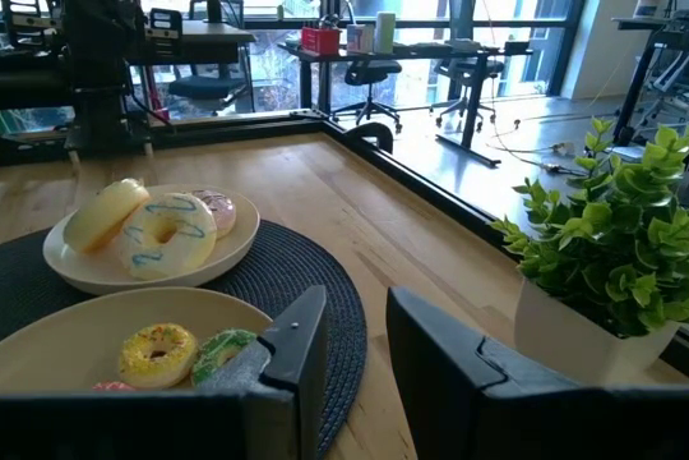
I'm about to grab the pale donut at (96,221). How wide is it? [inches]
1.4 inches
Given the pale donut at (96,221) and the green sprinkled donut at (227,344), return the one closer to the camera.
the green sprinkled donut
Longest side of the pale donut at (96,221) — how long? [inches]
3.2 inches
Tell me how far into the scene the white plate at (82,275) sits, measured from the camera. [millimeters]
350 millimeters
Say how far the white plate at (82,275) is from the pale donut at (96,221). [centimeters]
4.7 centimeters
